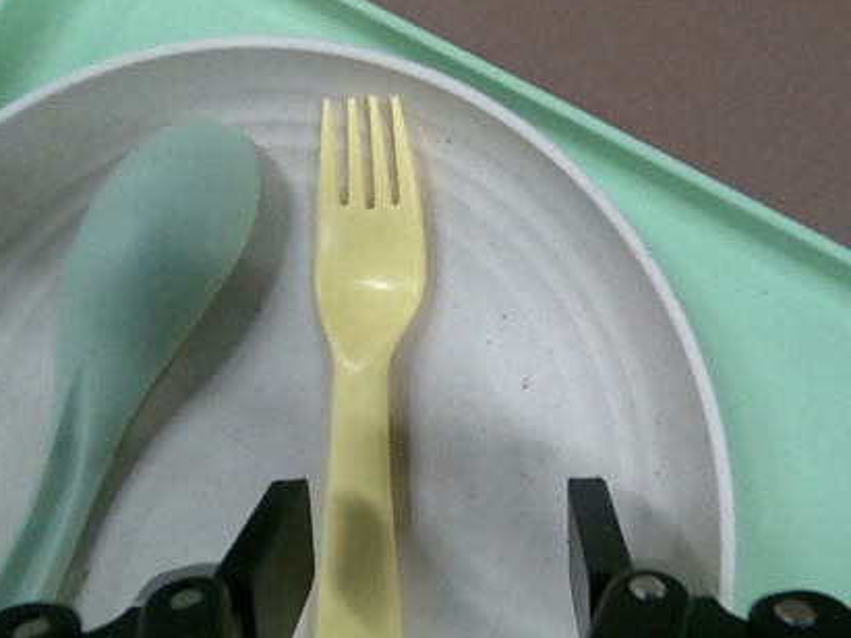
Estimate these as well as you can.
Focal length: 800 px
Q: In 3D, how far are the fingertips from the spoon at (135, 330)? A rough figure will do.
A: About 7 centimeters
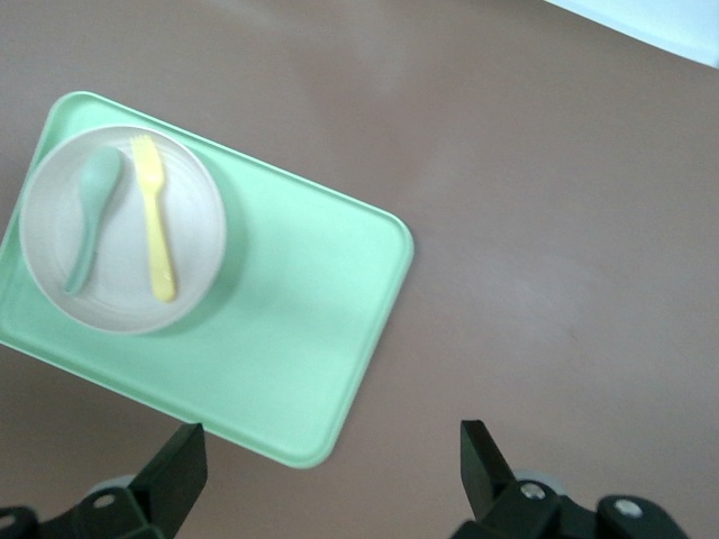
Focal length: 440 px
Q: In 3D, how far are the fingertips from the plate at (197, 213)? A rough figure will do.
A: About 31 centimeters
